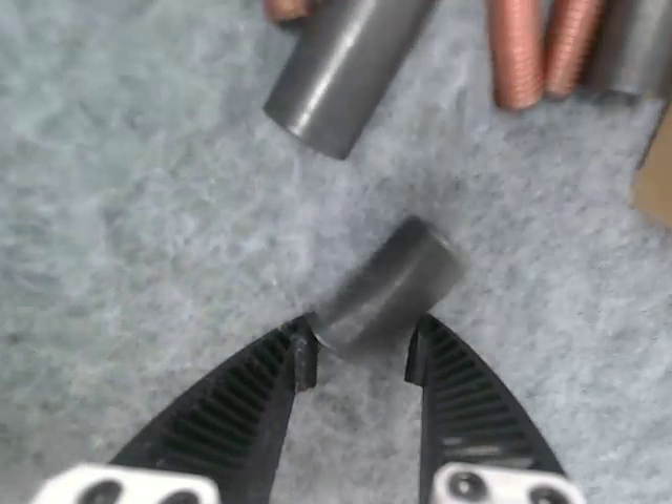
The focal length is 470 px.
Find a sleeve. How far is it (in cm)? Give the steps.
Pixel: (395, 278)
Edge pixels: (331, 350), (446, 239)
Size in pixels = √((446 − 331)² + (350 − 239)²) = 160 px
Real size ≈ 3.5 cm
Depth = focal length × real size / size in pixels = 470 × 3.5 / 160 = 10.3 cm
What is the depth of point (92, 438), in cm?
11.8
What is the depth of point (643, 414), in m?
0.173
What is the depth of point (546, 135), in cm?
11.4
